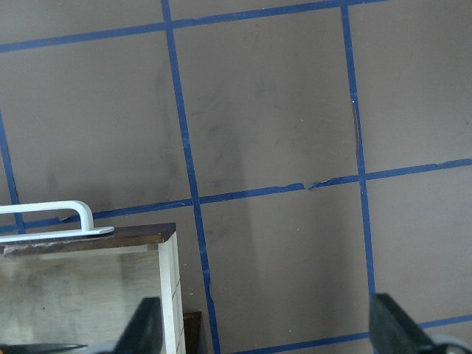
Does the white bar handle at (87, 228) lie closer than 14 cm to the tips of the claw?
A: No
B: Yes
A

